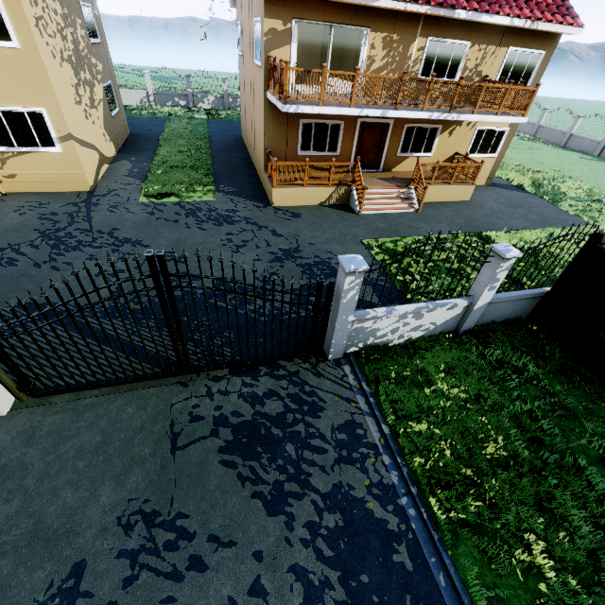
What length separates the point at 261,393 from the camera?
599 centimetres

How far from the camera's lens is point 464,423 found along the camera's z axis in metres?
5.75

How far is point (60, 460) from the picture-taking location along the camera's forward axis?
480 cm

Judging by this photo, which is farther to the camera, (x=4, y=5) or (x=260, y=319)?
(x=4, y=5)

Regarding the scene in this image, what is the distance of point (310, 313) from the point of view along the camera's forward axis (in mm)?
7941

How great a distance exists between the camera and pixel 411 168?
15461 mm

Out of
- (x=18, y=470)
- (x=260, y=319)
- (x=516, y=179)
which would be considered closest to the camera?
(x=18, y=470)

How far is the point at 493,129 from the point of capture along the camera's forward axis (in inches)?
600

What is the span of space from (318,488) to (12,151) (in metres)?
15.1

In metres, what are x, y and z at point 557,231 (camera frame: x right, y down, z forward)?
(11.19, -3.13, 13.28)

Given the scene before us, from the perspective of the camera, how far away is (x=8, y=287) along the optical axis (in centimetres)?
775

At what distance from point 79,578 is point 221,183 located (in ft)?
45.4

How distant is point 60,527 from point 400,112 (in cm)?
1359

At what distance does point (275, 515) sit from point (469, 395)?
4546mm

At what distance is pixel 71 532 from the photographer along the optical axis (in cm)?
414

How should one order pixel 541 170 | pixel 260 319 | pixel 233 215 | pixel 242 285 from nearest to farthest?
pixel 260 319, pixel 242 285, pixel 233 215, pixel 541 170

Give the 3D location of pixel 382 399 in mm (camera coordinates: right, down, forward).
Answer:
(1591, 1929, 6023)

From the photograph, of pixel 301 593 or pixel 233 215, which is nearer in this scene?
pixel 301 593

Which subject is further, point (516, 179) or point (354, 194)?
point (516, 179)

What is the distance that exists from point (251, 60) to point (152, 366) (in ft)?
47.9

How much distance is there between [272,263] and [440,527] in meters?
7.46

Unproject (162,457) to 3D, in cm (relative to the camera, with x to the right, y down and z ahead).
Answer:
(-230, 253, 496)

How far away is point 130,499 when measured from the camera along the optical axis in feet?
14.7
